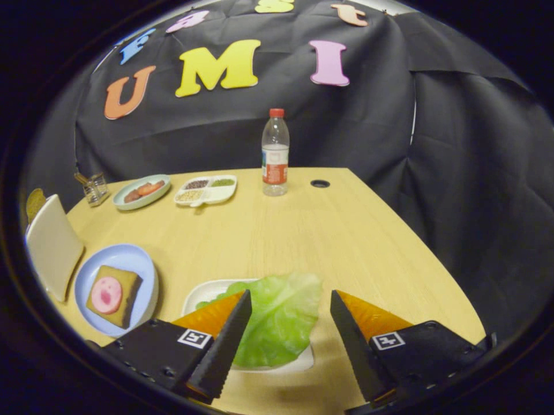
Q1. Say which is more distant from the camera: the point at column 413, row 214 or the white tray at pixel column 201, row 293.
[a] the white tray at pixel column 201, row 293 [b] the point at column 413, row 214
A1. b

Q2. Next, the distance between the white tray at pixel column 201, row 293 and the point at column 318, row 146.
[a] 73.7 cm [b] 104.9 cm [c] 51.9 cm
A2. a

Q3. How far away from the viewer does the lettuce leaf at pixel column 279, row 320 sit?
[a] 33.1 cm [b] 15.9 cm
A3. b

Q4. Estimate depth: the white divided dish at pixel column 206, row 190.
[a] 23.1 cm [b] 47.8 cm [c] 98.7 cm
A4. b

Q5. Distance of the lettuce leaf at pixel column 279, row 320 relative to the white divided dish at pixel column 206, row 190?
[a] 95.9 cm [b] 63.1 cm [c] 145.8 cm [d] 41.5 cm
A5. d

Q6. The point at column 217, row 150 and the point at column 303, row 285: distance?
[a] 131.6 cm [b] 68.9 cm [c] 36.1 cm
A6. b

Q7. Does the point at column 318, row 146 fall at a range of less than 170 cm from the camera?
[a] No [b] Yes
A7. b

